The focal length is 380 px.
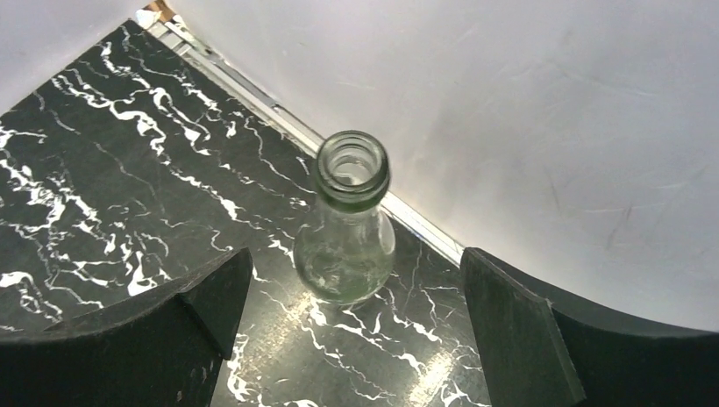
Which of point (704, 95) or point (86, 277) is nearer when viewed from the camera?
point (704, 95)

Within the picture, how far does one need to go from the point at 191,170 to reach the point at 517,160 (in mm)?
366

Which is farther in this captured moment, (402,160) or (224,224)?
(224,224)

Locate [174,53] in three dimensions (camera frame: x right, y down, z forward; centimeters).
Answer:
(-24.8, -20.0, 50.7)

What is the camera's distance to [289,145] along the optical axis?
1.557 feet

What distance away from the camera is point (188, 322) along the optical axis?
0.096 m

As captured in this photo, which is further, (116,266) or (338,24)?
(116,266)

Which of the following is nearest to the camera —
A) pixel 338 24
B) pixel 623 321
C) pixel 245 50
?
pixel 623 321

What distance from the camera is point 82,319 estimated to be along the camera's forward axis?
0.265 ft

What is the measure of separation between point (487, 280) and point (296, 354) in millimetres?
327

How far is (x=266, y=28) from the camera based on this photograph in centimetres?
37.6

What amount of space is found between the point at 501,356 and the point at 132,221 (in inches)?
17.46

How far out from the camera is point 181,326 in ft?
0.302

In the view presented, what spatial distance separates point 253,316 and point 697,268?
0.378 meters

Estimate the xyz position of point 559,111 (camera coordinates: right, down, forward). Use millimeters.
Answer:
(113, -51, 212)

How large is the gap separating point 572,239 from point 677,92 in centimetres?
15.7

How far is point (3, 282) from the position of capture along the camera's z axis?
40.4 centimetres

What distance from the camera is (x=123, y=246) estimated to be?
1.390 feet

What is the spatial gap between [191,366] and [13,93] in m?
0.565

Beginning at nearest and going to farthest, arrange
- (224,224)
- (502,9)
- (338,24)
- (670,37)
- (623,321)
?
(623,321) → (670,37) → (502,9) → (338,24) → (224,224)

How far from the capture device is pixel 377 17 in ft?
0.838

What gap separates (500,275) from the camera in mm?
109

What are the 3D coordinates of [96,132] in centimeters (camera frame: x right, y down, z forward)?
(-32.3, -8.7, 46.5)
